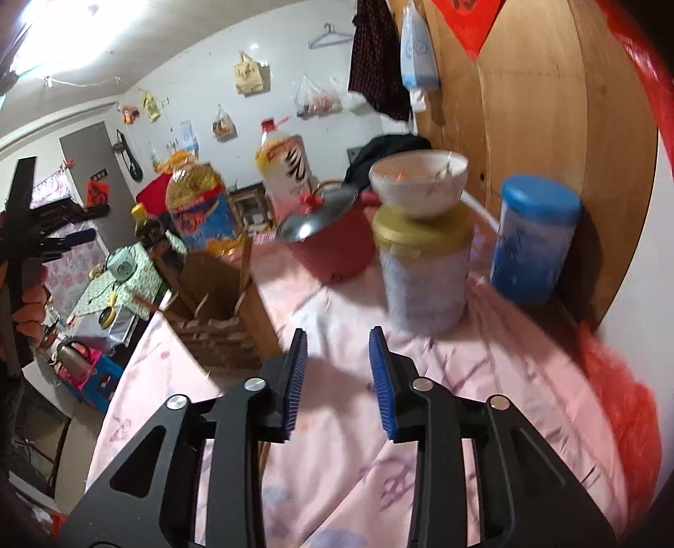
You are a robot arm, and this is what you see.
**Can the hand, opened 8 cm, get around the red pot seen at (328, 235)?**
No

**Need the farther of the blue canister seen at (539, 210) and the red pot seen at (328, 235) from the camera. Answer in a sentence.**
The more distant is the red pot.

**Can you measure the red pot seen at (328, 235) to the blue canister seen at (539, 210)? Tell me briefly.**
Approximately 31.5 cm.

